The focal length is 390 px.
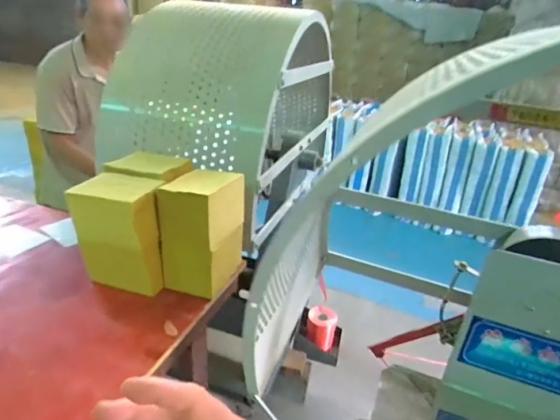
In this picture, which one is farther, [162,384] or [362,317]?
[362,317]

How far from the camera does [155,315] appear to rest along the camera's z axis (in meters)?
0.746

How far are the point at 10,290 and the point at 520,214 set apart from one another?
265.5 cm

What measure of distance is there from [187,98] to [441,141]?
7.250ft

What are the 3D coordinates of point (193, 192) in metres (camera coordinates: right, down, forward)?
(-0.166, -0.033, 0.737)

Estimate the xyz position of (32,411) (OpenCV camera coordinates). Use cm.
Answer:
(-35.5, 29.0, 55.4)

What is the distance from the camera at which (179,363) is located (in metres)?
0.793

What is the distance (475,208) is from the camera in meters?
2.601

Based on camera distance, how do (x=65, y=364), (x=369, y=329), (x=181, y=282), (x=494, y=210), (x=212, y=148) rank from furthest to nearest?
(x=494, y=210) → (x=369, y=329) → (x=212, y=148) → (x=181, y=282) → (x=65, y=364)

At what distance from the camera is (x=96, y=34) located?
1.262 metres

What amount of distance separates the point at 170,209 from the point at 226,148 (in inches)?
10.02

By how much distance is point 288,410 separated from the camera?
1.558m

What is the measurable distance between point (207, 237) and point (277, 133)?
0.808m

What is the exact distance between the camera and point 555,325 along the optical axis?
0.855 meters

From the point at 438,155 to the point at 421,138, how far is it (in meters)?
0.165

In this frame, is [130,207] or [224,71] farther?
[224,71]

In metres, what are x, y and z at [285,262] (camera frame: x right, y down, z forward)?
(0.011, 0.102, 0.755)

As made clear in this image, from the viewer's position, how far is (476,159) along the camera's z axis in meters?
2.571

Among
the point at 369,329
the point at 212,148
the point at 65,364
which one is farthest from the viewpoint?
the point at 369,329

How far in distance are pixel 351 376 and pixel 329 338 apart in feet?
1.002

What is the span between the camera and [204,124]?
0.958 meters

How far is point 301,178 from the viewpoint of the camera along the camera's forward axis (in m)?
1.372

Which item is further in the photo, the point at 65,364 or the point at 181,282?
the point at 181,282
